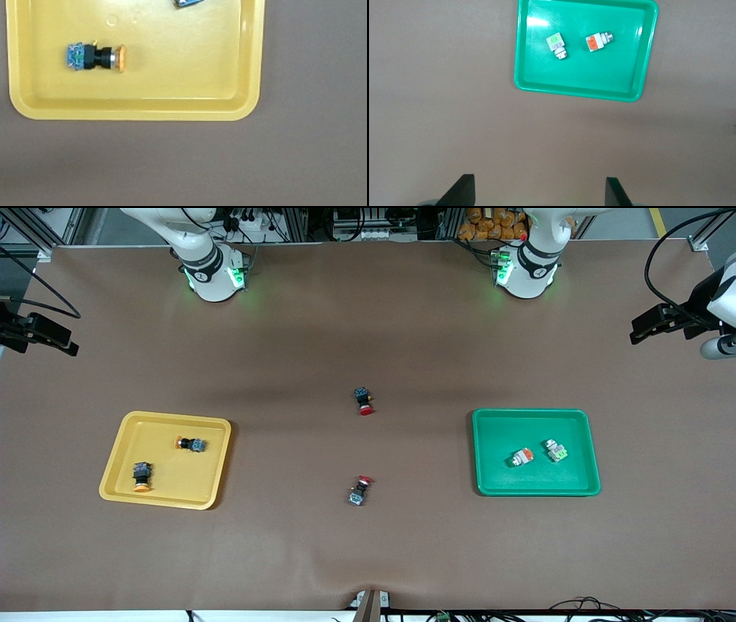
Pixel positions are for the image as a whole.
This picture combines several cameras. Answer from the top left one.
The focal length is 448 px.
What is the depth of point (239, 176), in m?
0.64
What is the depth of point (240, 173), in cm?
63.5
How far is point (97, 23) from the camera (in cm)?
60.3
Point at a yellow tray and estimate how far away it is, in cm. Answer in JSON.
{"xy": [132, 109], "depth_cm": 60.0}
